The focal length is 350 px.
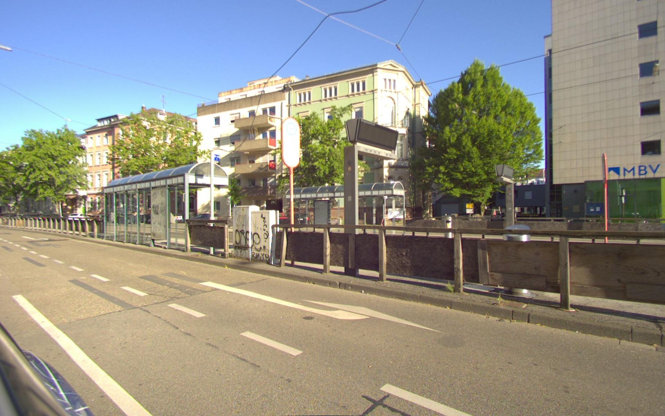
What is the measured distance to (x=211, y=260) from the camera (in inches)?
375

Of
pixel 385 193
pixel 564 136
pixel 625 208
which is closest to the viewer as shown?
pixel 385 193

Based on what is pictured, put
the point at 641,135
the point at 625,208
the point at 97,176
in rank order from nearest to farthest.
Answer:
the point at 625,208, the point at 641,135, the point at 97,176

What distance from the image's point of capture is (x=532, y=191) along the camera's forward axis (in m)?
63.8

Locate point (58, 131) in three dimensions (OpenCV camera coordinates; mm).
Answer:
(-43665, -11850, 56152)

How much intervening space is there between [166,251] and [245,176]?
3269 cm

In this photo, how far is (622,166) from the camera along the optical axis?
1196 inches

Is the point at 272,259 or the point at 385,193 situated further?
the point at 385,193

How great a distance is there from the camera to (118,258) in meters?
11.3

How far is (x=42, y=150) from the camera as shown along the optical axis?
52316 millimetres

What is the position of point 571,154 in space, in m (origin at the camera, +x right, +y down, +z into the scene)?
(23.19, -4.83, 32.85)

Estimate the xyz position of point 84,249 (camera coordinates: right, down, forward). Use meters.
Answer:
(-9.95, 1.70, 14.14)

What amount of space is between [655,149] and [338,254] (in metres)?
42.6

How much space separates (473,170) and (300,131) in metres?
24.0

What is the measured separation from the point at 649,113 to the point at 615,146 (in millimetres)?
3313

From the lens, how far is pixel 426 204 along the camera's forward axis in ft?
133

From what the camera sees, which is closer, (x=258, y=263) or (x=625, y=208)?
(x=258, y=263)

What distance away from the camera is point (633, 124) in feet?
98.2

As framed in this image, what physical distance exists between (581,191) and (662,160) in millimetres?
5947

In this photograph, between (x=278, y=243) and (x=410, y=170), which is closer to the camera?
(x=278, y=243)

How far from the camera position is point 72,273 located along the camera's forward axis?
27.9 ft

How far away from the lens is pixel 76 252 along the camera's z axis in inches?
524

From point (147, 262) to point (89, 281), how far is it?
2724 mm
